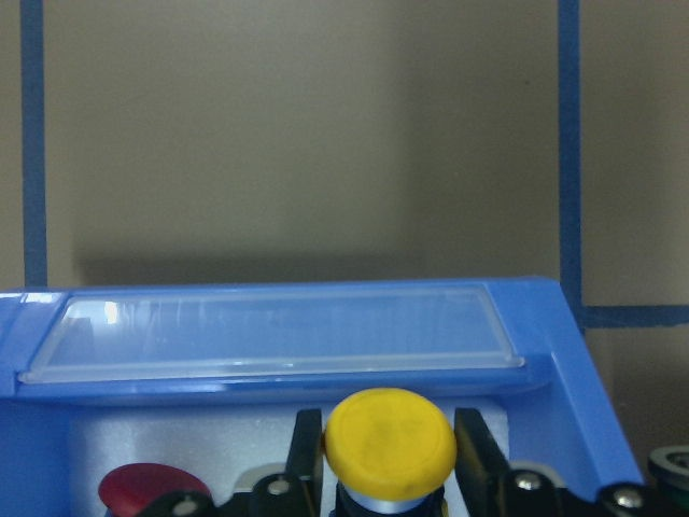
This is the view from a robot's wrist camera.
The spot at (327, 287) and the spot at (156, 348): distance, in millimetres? 61 millimetres
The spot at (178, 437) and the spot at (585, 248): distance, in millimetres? 195 millimetres
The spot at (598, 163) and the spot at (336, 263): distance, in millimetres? 129 millimetres
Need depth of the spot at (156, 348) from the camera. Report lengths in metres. 0.162 metres
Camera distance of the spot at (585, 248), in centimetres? 23.0 centimetres
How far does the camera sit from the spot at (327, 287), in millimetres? 179 millimetres
